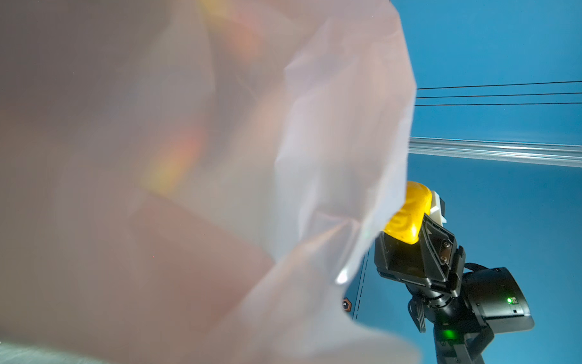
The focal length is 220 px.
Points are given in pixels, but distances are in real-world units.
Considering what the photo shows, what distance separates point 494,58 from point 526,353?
665 millimetres

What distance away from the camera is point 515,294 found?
0.275 metres

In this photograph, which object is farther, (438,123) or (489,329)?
(438,123)

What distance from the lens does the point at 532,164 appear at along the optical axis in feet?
2.258

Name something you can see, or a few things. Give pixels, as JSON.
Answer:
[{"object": "yellow fruit", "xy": [408, 212]}]

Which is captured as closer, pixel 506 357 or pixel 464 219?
pixel 506 357

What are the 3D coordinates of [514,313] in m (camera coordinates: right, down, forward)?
(0.275, 0.151, 0.269)

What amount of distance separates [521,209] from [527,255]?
0.127 meters

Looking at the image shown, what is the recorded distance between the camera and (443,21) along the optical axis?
1.484 ft

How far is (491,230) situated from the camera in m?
0.662

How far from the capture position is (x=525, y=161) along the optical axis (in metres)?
0.694

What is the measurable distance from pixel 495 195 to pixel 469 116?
0.253 meters

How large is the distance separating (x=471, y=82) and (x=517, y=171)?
0.361 meters

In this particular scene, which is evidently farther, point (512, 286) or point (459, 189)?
point (459, 189)

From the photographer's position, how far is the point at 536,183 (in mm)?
666

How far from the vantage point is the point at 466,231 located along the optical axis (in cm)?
68.3

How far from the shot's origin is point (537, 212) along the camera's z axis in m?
0.639

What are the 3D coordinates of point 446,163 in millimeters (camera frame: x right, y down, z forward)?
(556, -61, 783)
